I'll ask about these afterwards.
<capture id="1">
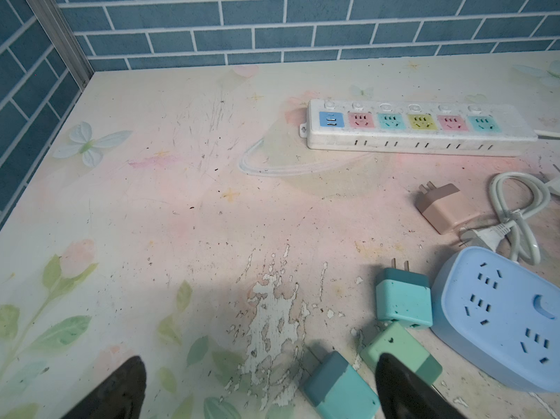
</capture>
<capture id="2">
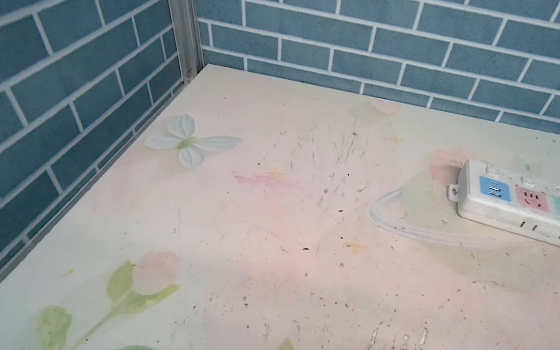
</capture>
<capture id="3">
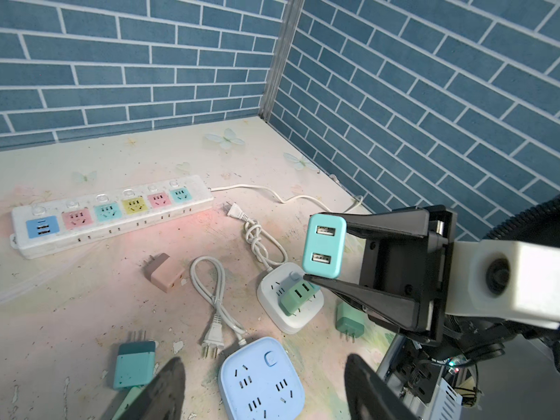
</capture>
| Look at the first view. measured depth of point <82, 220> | 0.278 meters. |
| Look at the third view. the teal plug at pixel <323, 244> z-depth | 0.167 meters. |
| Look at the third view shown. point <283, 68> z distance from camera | 0.810 meters. |
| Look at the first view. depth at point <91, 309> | 0.219 meters. |
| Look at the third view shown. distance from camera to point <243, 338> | 0.344 meters. |
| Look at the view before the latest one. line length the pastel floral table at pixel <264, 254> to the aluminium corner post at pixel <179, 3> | 0.455 meters. |
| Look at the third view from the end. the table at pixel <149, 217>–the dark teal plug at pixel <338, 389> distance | 0.264 meters. |
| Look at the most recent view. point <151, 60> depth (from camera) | 0.542 meters. |
